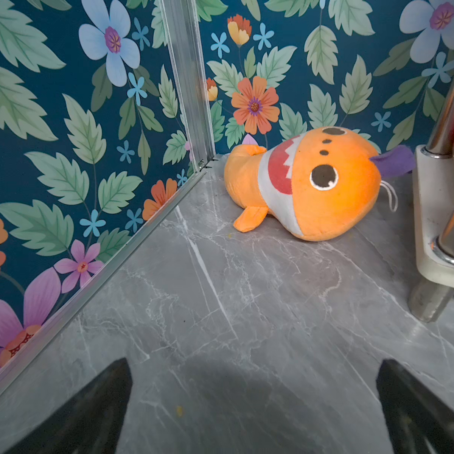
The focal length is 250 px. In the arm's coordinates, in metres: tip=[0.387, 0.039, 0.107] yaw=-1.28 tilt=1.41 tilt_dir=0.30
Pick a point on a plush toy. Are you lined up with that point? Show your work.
Plush toy: pixel (304, 184)
Spot straight below the gripper: below the image
Offset right in the image ≈ 0.046 m
Offset up in the image ≈ 0.164 m
Image right, in the arm's axes = (cos(yaw), sin(yaw)) = (cos(-1.28), sin(-1.28)) = (0.287, -0.958)
Image up, in the arm's axes = (-sin(yaw), cos(yaw)) = (0.958, 0.287)
Move = offset right × image right + offset up × image up = 0.046 × (0.287, -0.958) + 0.164 × (0.958, 0.287) = (0.170, 0.003) m
Target = tip + move = (0.387, 0.039) + (0.170, 0.003) = (0.557, 0.042) m
Distance to move = √(0.170² + 0.003²) = 0.170 m
Lined up (within 0.02 m)? 0.170 ≥ 0.02, so no
